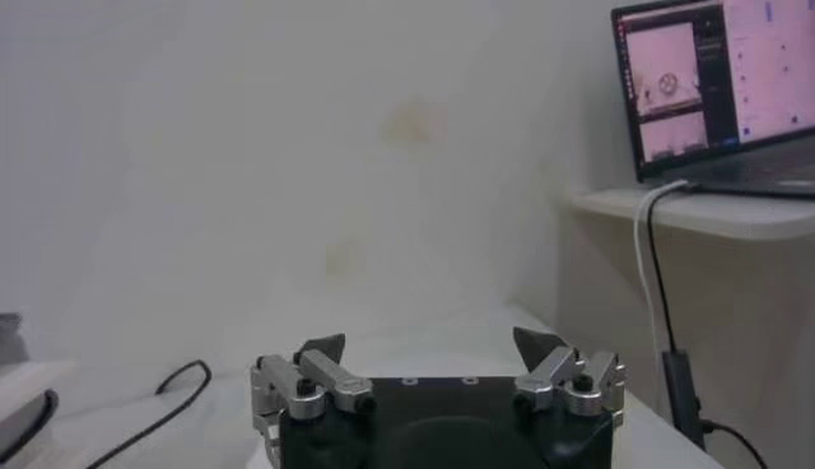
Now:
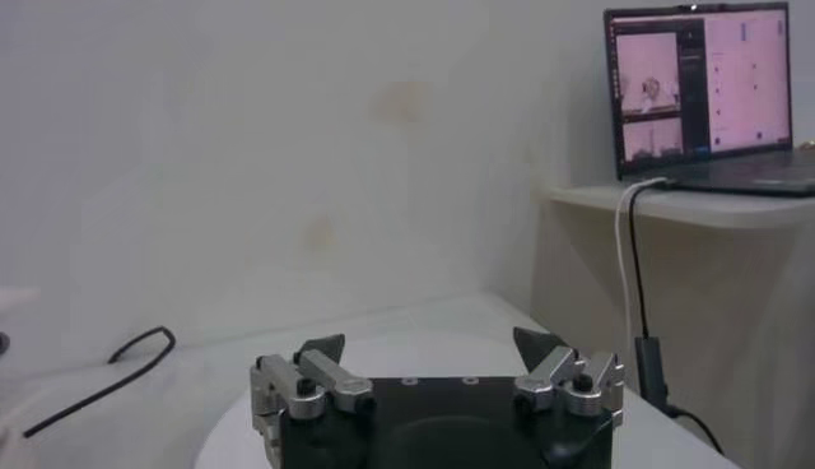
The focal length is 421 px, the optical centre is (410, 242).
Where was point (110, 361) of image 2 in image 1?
[156, 392]
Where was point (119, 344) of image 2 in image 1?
[163, 377]
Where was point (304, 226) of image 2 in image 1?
[326, 253]
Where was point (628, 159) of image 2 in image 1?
[648, 160]
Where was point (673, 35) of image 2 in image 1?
[688, 25]
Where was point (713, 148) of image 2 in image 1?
[742, 139]
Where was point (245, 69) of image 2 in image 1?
[257, 109]
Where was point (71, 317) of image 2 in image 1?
[121, 354]
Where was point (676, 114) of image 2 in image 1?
[697, 107]
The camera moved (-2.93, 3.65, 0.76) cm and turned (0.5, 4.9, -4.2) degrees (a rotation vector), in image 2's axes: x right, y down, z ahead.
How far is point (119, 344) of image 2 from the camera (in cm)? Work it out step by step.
Match in image 1: (163, 377)
Lens distortion: small
Without the rotation = (163, 377) rotated by (-0.5, -4.9, 4.2) degrees = (101, 368)
Parallax in y = 368 - 344 = 24 px
Pixels from centre = 368 - 242 = 126 px
Depth = (focal length * move down - pixels from centre * move ahead) / parallax = (421 * 3.65 - 126 * 0.76) / 24 = (1536.65 - 95.76) / 24 = 1440.89 / 24 = 60.0 cm
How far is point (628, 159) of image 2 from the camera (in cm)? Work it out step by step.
Match in image 1: (648, 160)
Lens distortion: small
Without the rotation = (648, 160) rotated by (-0.5, -4.9, 4.2) degrees = (607, 183)
Parallax in y = 183 - 159 = 24 px
Pixels from centre = 183 - 242 = -59 px
Depth = (focal length * move down - pixels from centre * move ahead) / parallax = (421 * 3.65 - (-59) * 0.76) / 24 = (1536.65 - (-44.84)) / 24 = 1581.49 / 24 = 65.9 cm
